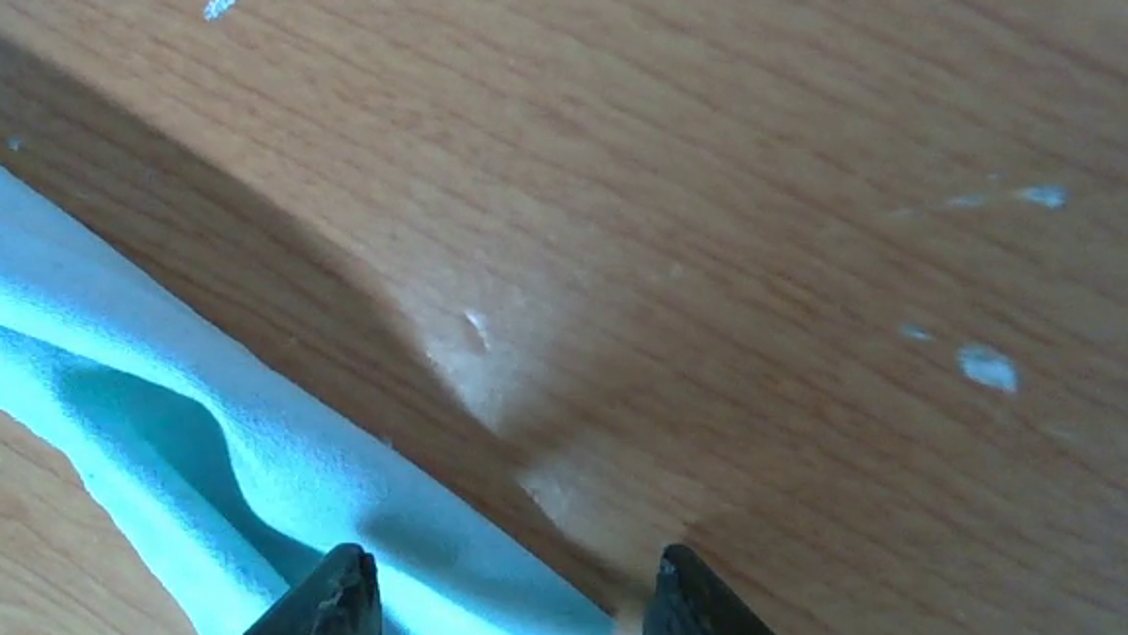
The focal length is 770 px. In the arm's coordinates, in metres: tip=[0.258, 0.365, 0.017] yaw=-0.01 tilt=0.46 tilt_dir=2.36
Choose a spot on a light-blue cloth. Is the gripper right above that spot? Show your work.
Light-blue cloth: pixel (230, 477)
Spot straight below the gripper: (521, 560)
Gap right in the image ≈ -0.043 m
Gap up in the image ≈ 0.008 m
Image right, in the arm's axes = (cos(yaw), sin(yaw)) = (cos(-0.01), sin(-0.01)) = (1.000, -0.010)
Image up, in the arm's axes = (-sin(yaw), cos(yaw)) = (0.010, 1.000)
Move = gap right · image right + gap up · image up = -0.043 · (1.000, -0.010) + 0.008 · (0.010, 1.000) = (-0.043, 0.008) m
Goal = tip + move = (0.258, 0.365) + (-0.043, 0.008) = (0.215, 0.373) m
Length of the move = √((-0.043)² + 0.008²) = 0.044 m
Lined up (within 0.02 m)? 0.044 ≥ 0.02, so no
